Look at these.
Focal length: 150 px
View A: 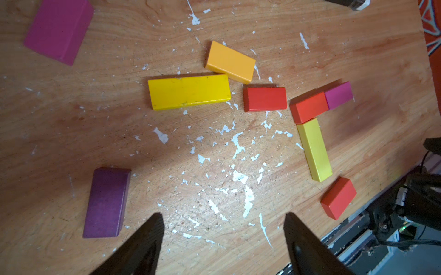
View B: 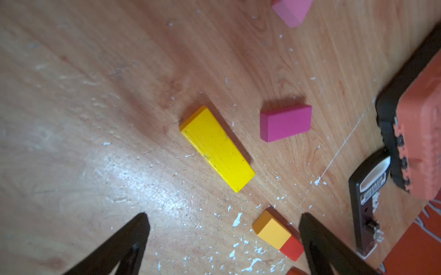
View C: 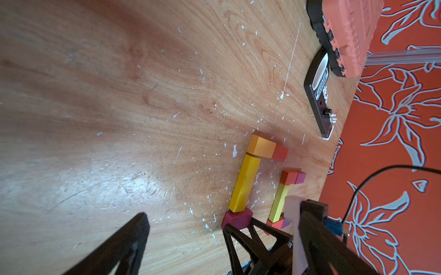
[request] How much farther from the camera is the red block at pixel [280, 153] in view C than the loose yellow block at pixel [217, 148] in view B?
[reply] 16.3 centimeters
